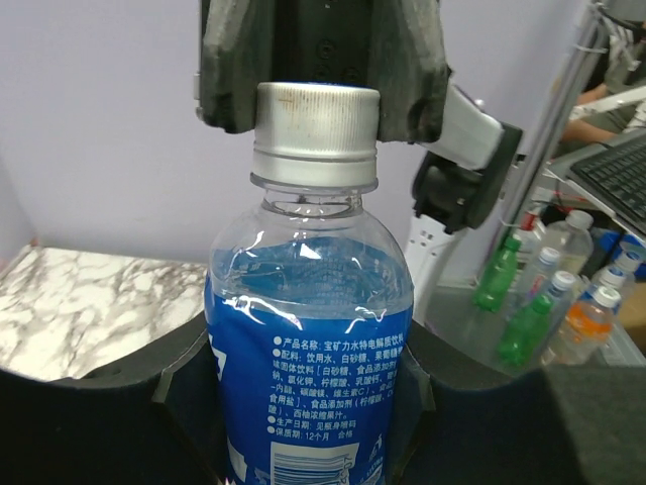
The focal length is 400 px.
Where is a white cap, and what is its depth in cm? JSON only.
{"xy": [315, 128], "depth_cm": 8.3}
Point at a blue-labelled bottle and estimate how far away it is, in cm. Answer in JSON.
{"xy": [308, 293], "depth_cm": 8.6}
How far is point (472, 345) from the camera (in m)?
0.783
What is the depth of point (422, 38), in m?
0.066
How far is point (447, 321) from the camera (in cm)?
82.8
